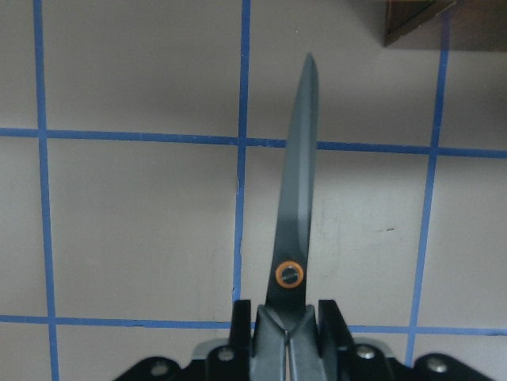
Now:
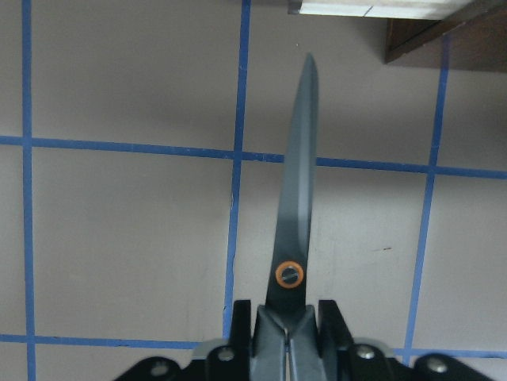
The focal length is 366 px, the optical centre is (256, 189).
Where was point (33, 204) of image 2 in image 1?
[50, 193]
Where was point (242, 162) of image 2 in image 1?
[247, 148]
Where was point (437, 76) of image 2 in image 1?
[437, 58]
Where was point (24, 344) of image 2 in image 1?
[46, 325]
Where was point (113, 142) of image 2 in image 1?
[123, 132]
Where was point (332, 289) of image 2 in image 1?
[337, 269]
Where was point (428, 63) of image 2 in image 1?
[427, 45]
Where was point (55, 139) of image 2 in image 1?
[68, 130]
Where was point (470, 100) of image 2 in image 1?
[471, 80]
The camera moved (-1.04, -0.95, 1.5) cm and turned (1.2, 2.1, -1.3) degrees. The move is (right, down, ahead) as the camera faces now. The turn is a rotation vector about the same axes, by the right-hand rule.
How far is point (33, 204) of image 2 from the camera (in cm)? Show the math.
Same point in image 1: (50, 193)
Lens distortion: small
Without the rotation = (50, 193) rotated by (-1.2, -2.1, 1.3) degrees = (32, 196)
Disparity in y = 196 - 204 = -8 px, too small to triangulate
Estimated depth: about 42.8 cm
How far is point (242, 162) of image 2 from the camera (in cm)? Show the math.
Same point in image 1: (247, 148)
Lens distortion: small
Without the rotation = (247, 148) rotated by (-1.2, -2.1, 1.3) degrees = (234, 155)
Disparity in x = 234 - 242 = -8 px, too small to triangulate
Estimated depth: about 43.5 cm
